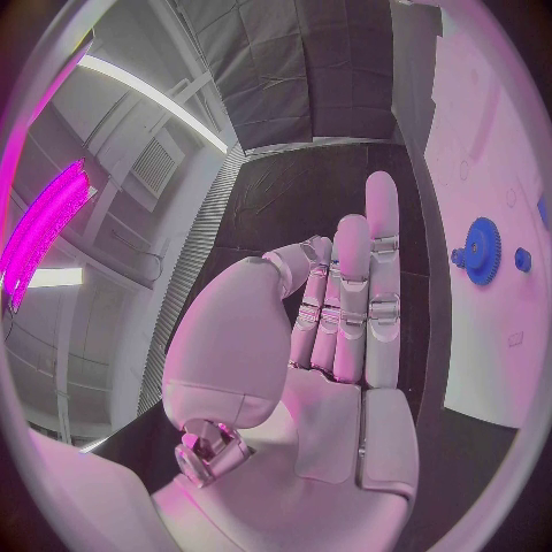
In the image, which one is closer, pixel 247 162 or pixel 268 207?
pixel 268 207

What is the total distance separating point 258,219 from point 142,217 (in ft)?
5.391

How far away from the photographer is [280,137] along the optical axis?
43.74 inches

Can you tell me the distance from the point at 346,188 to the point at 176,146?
220.8cm

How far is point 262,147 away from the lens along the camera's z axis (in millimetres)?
1317

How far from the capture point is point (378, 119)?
2.532 feet

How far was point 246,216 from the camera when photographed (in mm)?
1087

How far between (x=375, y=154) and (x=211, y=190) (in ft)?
5.058

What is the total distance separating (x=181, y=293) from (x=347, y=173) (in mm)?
1464

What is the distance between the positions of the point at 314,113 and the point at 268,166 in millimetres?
505

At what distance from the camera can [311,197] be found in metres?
0.914

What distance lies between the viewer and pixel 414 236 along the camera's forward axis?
631mm

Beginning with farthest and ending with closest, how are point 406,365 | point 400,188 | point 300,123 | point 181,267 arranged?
1. point 181,267
2. point 300,123
3. point 400,188
4. point 406,365

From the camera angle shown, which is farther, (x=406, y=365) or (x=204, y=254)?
(x=204, y=254)

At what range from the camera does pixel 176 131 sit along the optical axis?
5.143 feet

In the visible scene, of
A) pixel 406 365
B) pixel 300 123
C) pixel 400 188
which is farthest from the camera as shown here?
pixel 300 123

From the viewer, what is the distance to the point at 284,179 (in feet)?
3.444

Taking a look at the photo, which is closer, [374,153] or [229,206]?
[374,153]

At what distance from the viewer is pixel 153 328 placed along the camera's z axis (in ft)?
3.944

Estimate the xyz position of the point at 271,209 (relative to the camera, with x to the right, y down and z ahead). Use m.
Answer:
(-0.044, -0.360, 1.006)

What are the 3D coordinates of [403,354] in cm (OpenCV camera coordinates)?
(54.6, 27.4, 52.2)

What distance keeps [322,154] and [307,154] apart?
11.9cm

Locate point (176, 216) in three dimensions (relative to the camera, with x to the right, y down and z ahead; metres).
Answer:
(-1.254, -0.592, 1.620)
